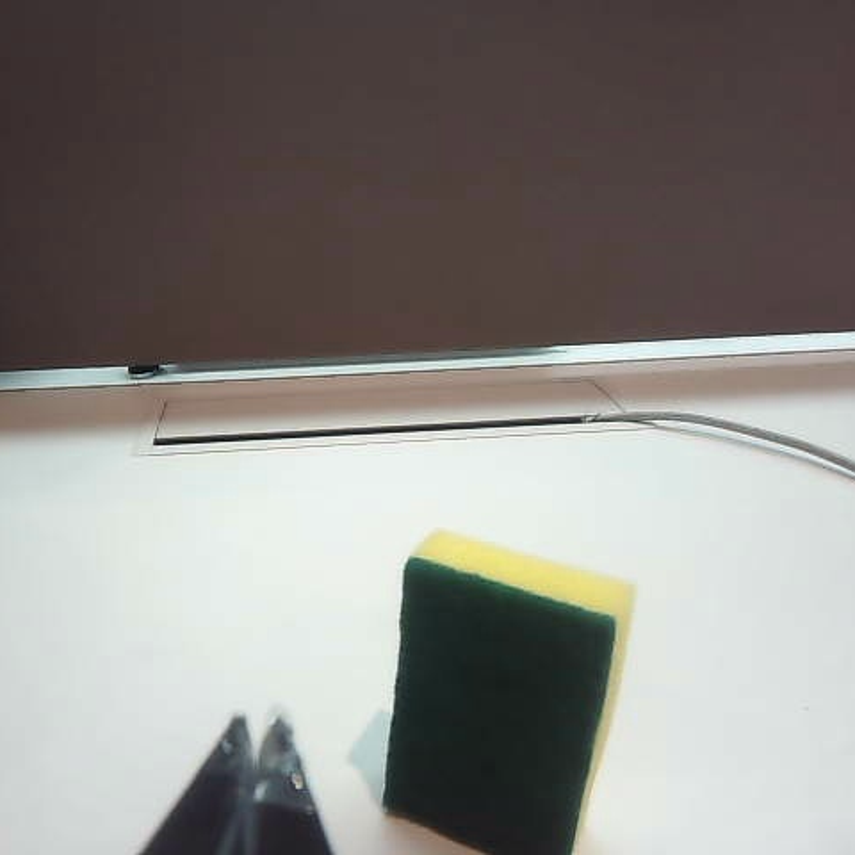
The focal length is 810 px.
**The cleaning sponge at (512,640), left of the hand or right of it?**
right

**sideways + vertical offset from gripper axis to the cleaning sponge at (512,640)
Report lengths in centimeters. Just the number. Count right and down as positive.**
(6.4, 10.9)

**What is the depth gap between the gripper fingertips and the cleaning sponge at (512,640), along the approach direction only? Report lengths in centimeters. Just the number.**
13.4

